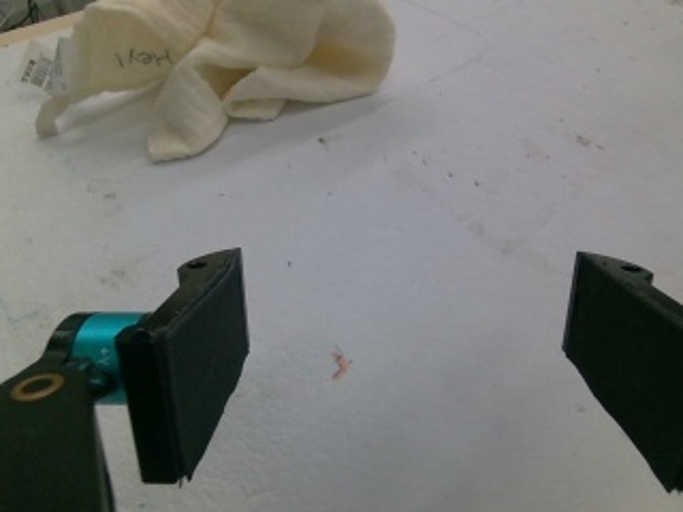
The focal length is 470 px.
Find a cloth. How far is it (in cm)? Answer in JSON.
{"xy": [237, 65], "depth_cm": 25.2}
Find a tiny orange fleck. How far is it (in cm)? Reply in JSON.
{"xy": [342, 365], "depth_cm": 17.6}
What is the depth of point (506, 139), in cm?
26.2
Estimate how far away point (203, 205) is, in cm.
23.1
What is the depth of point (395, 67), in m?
0.314
